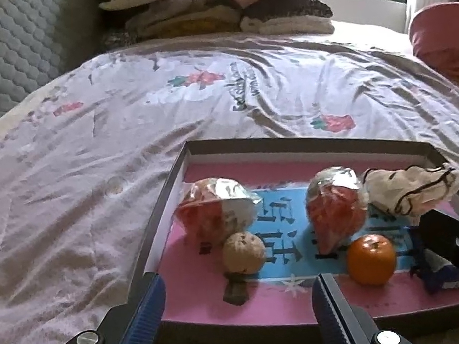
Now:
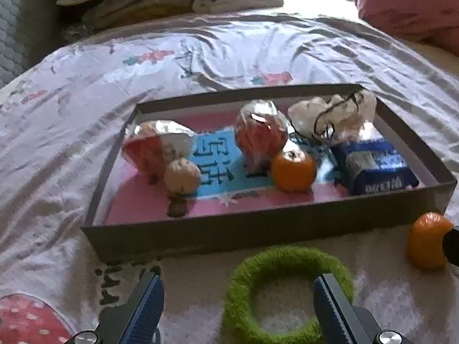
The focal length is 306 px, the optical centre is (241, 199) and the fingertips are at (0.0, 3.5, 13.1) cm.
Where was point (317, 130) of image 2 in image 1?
[398, 208]
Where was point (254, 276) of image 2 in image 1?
out of view
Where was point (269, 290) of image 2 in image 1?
out of view
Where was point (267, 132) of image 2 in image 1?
[348, 212]
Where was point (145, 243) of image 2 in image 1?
[198, 336]
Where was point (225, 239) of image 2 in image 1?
out of view
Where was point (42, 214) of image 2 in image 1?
[70, 267]
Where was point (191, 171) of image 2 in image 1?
[256, 251]
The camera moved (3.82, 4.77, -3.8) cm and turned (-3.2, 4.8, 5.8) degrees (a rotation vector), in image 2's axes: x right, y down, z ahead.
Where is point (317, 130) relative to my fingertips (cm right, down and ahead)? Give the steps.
Match in image 1: (398, 208)
Lens distortion: too large to triangulate
Depth by eye ~ 28.5 cm
Right of the camera ~ 7.4 cm
Down from the camera ~ -6.7 cm
Offset = (right, down, depth) - fingertips = (7.4, -6.7, 28.5) - (0.0, 3.5, 13.1) = (7.4, -10.2, 15.4) cm
Between the fingers? no
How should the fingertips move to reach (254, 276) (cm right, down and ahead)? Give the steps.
Match in image 1: out of view, so can't triangulate
Depth by eye ~ 17.8 cm
Right of the camera = (x - centre x) * depth / focal length = (254 - 241) * 17.8 / 306 = 0.8 cm
Down from the camera = (y - centre y) * depth / focal length = (276 - 199) * 17.8 / 306 = 4.5 cm
Offset = (right, down, depth) - fingertips = (0.8, 4.5, 17.8) - (0.0, 3.5, 13.1) = (0.8, 1.0, 4.7) cm
Between the fingers? no
